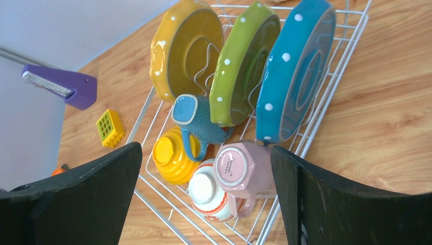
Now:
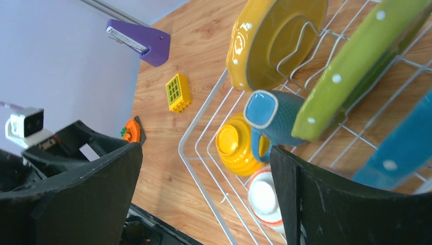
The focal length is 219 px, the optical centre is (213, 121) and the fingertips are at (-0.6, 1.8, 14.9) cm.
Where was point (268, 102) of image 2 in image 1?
[189, 101]
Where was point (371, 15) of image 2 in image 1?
[237, 19]
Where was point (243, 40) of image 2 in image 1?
[160, 55]
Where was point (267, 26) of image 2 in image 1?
[179, 42]
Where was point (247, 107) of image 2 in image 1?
[174, 109]
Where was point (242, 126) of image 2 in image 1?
[174, 136]
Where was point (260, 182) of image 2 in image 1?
[196, 175]
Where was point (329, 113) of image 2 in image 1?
[229, 90]
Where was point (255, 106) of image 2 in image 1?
[180, 107]
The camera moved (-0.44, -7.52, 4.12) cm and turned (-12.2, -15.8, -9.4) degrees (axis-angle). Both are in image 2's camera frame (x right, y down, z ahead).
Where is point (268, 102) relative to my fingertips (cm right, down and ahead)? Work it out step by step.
Same point in image 1: (189, 101)
Lens distortion: small
With the camera's turn undone = (189, 101) rotated by (12.2, 15.8, 9.4) degrees = (258, 53)
Disparity in y = 53 - 102 = -49 px
Pixels from centre = 53 - 121 = -68 px
Depth = (focal length * move down - pixels from centre * move ahead) / disparity = (219 * (-7.52) - (-68) * 4.12) / (-49) = (-1646.88 - (-280.16)) / (-49) = -1366.72 / (-49) = 27.9 cm
Right of the camera = (x - centre x) * depth / focal length = (268 - 213) * 27.9 / 219 = 7.0 cm
Down from the camera = (y - centre y) * depth / focal length = (102 - 121) * 27.9 / 219 = -2.4 cm
From the fingertips = (right, down, depth) - fingertips = (7.0, -2.4, 27.9) - (-0.6, 1.8, 14.9) = (7.6, -4.2, 13.0) cm
Is that point where the fingertips would close? no
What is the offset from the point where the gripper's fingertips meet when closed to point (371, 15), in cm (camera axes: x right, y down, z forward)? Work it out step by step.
Same point in image 1: (237, 19)
Lens distortion: small
With the camera's turn undone = (237, 19) rotated by (12.2, 15.8, 9.4) degrees = (336, -46)
Disparity in y = -46 - 15 = -61 px
Pixels from centre = -46 - 121 = -167 px
Depth = (focal length * move down - pixels from centre * move ahead) / disparity = (219 * (-7.52) - (-167) * 4.12) / (-61) = (-1646.88 - (-688.04)) / (-61) = -958.84 / (-61) = 15.7 cm
Right of the camera = (x - centre x) * depth / focal length = (371 - 213) * 15.7 / 219 = 11.3 cm
Down from the camera = (y - centre y) * depth / focal length = (15 - 121) * 15.7 / 219 = -7.6 cm
From the fingertips = (right, down, depth) - fingertips = (11.3, -7.6, 15.7) - (-0.6, 1.8, 14.9) = (11.9, -9.4, 0.8) cm
Is that point where the fingertips would close? no
